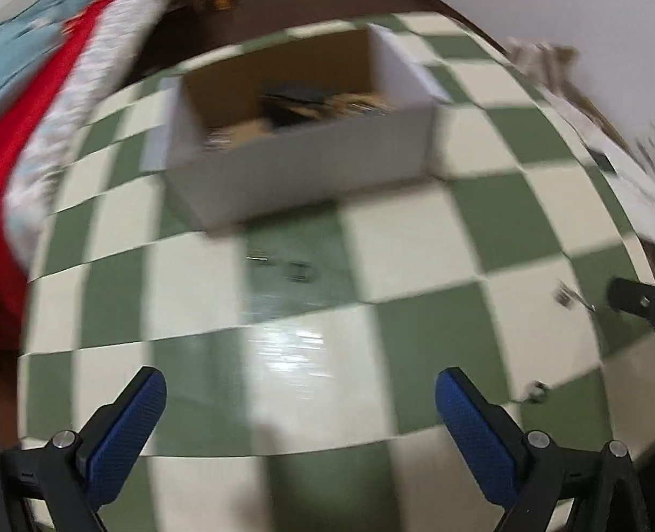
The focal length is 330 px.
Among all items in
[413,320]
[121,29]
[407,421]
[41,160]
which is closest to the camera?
[407,421]

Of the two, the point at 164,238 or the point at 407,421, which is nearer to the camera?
the point at 407,421

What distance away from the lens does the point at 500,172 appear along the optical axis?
226 millimetres

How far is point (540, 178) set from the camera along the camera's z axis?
0.221 m

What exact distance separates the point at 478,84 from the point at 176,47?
1.717 metres

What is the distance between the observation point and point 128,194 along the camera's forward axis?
0.855 feet

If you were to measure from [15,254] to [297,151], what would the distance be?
1.316ft

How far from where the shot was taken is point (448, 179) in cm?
22.8

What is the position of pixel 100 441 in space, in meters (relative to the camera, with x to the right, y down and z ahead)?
(-0.056, 0.045, 0.060)

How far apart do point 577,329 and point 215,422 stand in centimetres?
23.8

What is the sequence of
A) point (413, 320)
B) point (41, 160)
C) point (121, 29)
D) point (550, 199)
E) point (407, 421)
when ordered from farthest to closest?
point (121, 29)
point (41, 160)
point (550, 199)
point (413, 320)
point (407, 421)

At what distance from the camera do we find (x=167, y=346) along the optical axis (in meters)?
0.195

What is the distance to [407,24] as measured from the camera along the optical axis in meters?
0.343

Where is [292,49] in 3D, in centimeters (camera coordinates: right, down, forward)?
(-2.5, -17.6, 22.6)

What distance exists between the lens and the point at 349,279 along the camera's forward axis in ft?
0.665

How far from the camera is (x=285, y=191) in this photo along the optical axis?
21.1cm

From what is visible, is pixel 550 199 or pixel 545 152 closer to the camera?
pixel 550 199

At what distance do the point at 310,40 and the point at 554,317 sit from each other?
0.271 m

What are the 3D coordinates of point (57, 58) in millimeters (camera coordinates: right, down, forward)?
(-603, -491, 448)

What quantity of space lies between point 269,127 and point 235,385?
203 millimetres

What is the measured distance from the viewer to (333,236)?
0.217 meters

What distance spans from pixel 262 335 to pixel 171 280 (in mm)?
81

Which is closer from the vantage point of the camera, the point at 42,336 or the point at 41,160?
the point at 42,336
